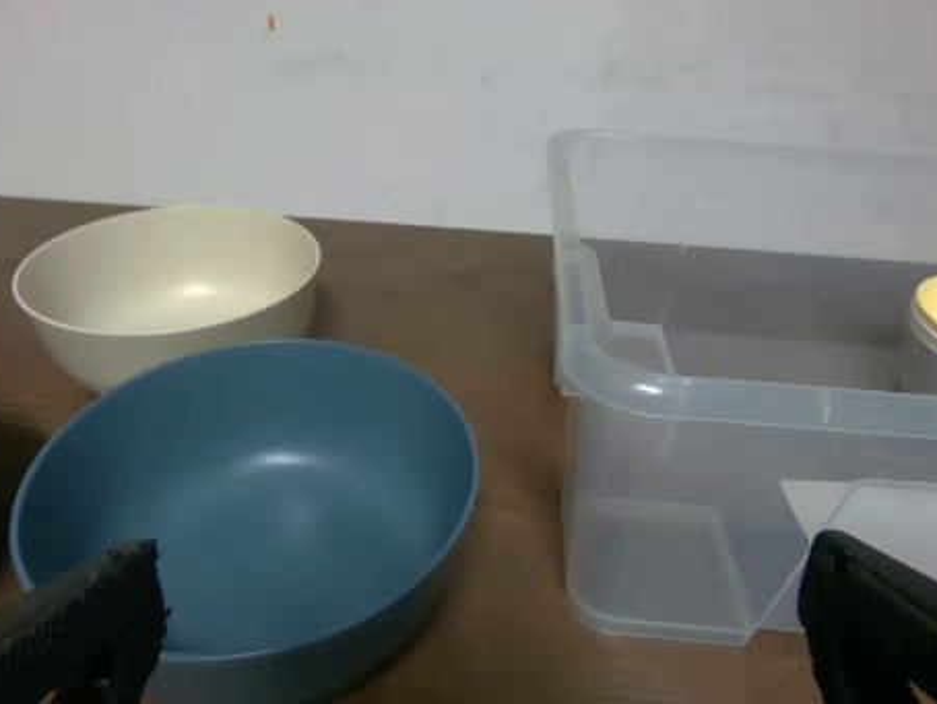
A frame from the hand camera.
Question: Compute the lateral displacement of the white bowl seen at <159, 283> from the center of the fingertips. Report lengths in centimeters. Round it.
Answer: 21 to the left

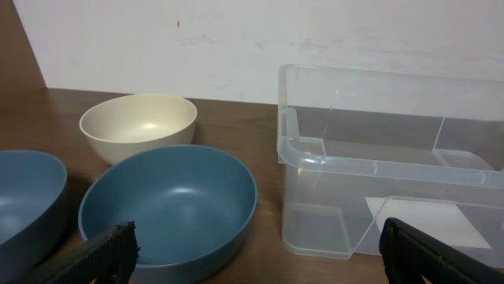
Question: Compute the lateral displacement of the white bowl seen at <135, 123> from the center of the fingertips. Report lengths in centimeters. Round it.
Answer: 21 to the left

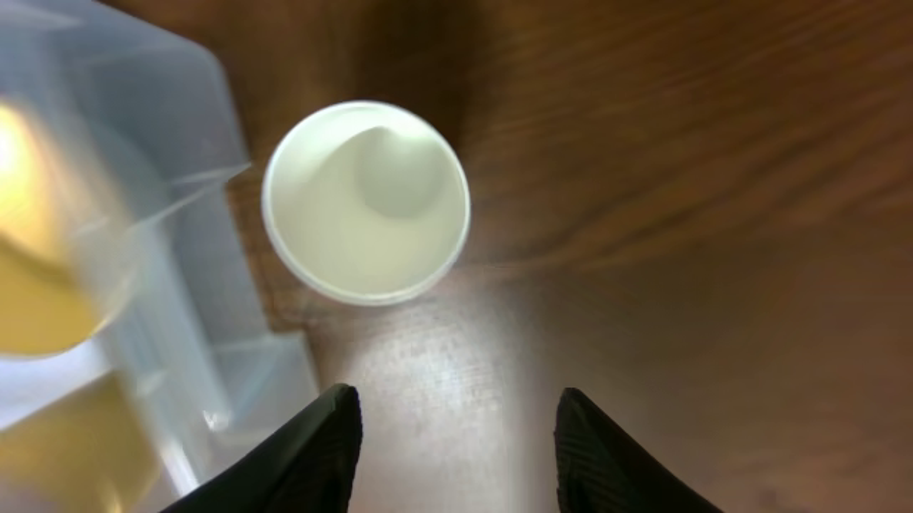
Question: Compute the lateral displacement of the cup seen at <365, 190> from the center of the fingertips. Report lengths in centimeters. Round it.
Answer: 5 to the left

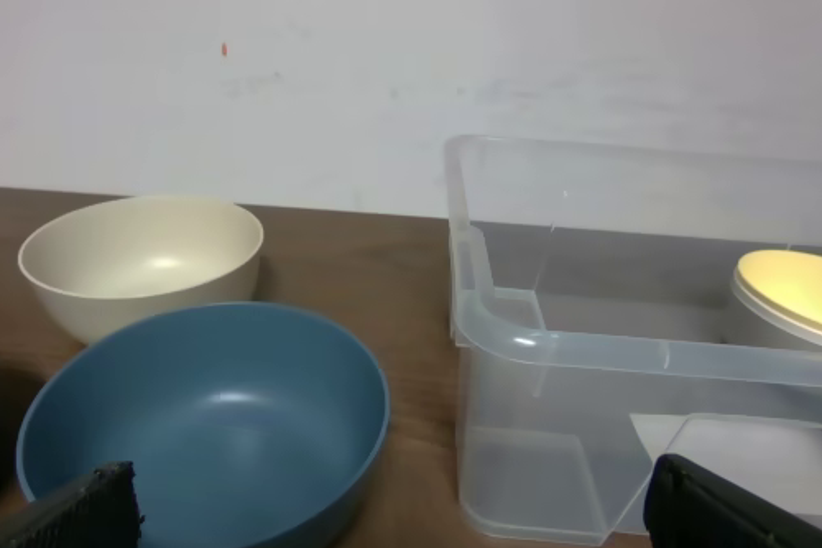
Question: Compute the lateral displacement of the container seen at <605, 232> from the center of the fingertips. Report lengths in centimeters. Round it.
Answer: 18 to the right

